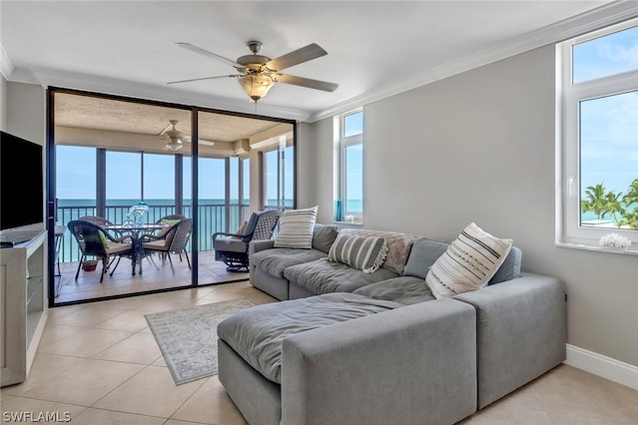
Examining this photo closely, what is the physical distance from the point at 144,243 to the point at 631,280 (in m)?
5.54

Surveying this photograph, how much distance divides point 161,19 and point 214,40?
408 millimetres

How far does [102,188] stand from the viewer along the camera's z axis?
18.7 ft

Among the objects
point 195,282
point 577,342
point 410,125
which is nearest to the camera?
point 577,342

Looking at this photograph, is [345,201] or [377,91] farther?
[345,201]

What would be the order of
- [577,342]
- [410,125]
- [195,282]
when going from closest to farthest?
[577,342] → [410,125] → [195,282]

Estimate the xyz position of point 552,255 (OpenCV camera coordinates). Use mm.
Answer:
(1742, 324, 2493)

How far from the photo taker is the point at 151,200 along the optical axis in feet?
21.6

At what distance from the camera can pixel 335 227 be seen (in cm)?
437

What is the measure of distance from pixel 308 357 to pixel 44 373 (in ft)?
6.88

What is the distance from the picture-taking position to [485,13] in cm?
228

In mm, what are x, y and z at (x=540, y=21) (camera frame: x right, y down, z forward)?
(1565, -1349, 2363)

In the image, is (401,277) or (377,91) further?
(377,91)

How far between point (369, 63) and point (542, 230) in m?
2.06

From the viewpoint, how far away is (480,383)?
184 centimetres

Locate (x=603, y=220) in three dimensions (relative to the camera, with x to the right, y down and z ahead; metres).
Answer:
(1.98, 0.06, 2.33)

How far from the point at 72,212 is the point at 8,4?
4594mm

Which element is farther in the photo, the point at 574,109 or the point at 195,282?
the point at 195,282

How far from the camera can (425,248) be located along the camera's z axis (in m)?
2.92

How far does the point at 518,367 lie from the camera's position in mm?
2012

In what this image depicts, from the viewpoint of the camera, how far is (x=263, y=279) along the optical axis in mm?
4133

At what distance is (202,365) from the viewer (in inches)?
92.9

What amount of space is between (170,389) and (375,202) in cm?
288
